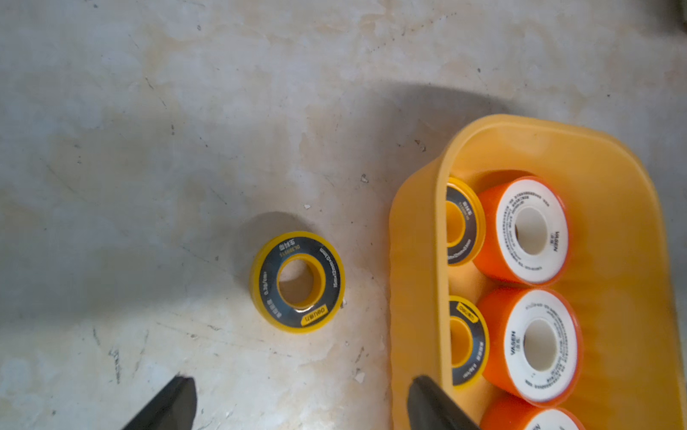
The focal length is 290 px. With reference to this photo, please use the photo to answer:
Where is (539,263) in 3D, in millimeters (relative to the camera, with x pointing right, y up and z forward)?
(132, -31, 213)

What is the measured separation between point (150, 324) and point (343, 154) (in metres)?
0.15

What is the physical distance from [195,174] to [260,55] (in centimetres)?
8.7

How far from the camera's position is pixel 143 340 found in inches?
5.58

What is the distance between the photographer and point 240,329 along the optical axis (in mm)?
161

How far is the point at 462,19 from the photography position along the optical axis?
25.9 cm

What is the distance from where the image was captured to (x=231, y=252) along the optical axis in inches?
6.50

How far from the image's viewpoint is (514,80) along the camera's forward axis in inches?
10.69

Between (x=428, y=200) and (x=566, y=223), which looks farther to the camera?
(x=566, y=223)

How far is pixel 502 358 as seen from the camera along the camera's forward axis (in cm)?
18.9

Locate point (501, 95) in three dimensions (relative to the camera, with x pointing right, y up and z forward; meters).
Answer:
(0.130, 0.093, 0.263)

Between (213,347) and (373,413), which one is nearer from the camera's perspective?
(213,347)

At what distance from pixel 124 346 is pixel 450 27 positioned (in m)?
0.31

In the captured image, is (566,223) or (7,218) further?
(566,223)

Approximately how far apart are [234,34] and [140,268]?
14.9cm

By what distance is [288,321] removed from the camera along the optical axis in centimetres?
15.5

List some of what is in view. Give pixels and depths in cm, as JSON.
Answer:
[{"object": "box wall", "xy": [411, 281], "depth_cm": 16.1}, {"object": "black-faced spool", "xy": [297, 282], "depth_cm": 17.6}]

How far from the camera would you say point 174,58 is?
0.554 feet
